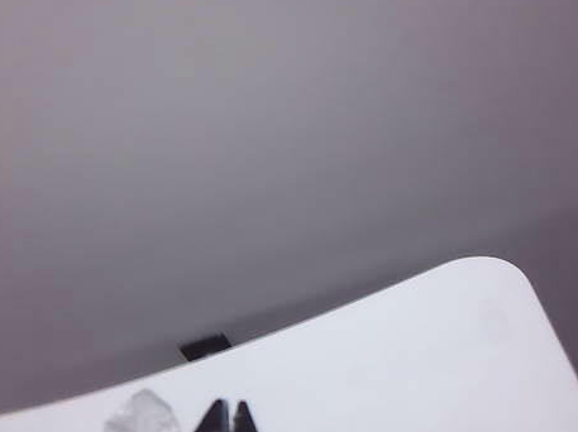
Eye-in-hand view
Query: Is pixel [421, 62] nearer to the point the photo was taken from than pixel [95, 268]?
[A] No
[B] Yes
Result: [B]
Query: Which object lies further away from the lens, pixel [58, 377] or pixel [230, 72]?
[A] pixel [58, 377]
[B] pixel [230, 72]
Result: [A]
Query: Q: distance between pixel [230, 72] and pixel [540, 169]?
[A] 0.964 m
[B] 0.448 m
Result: [B]
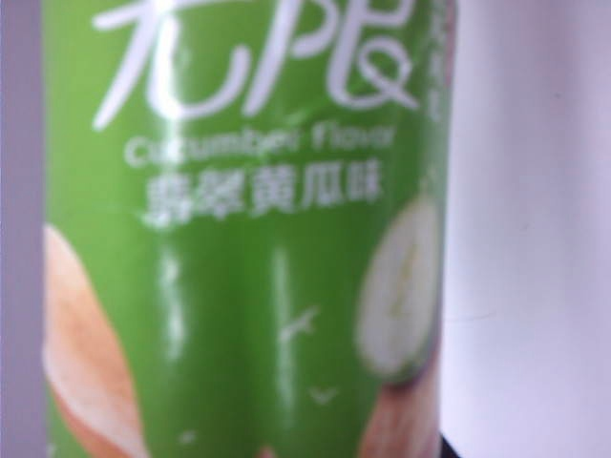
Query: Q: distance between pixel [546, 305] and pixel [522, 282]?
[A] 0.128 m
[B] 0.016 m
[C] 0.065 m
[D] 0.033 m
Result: [B]
